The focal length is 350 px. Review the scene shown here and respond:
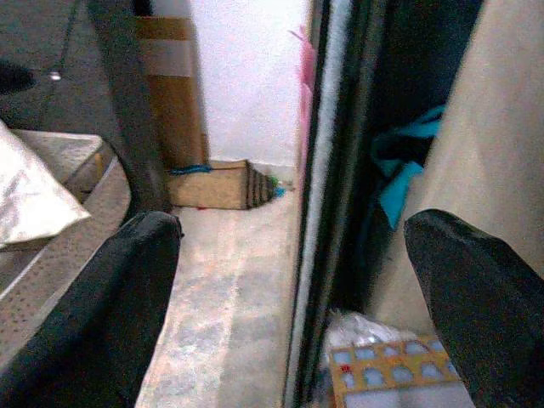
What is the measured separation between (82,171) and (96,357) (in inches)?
33.36

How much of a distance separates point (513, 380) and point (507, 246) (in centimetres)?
2.6

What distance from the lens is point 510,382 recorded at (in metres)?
0.06

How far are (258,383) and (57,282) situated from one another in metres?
0.50

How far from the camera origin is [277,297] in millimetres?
1011

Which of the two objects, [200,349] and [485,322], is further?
[200,349]

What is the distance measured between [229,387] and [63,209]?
541 millimetres

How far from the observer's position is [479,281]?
0.231ft

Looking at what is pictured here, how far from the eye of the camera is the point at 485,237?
77mm

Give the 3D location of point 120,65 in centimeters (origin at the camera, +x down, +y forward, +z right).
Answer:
(-34.1, 86.0, -37.4)

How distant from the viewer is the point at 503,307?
64 millimetres

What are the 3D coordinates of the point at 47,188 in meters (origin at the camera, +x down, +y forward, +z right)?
(-0.024, 0.615, -0.396)

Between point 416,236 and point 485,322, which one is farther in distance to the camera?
point 416,236

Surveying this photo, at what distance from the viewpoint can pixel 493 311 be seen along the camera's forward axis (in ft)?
0.22

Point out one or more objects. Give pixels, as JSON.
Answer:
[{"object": "patterned box", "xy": [399, 379]}]

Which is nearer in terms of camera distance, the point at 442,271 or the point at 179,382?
the point at 442,271

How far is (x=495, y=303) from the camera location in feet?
0.22

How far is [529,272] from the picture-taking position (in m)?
0.07
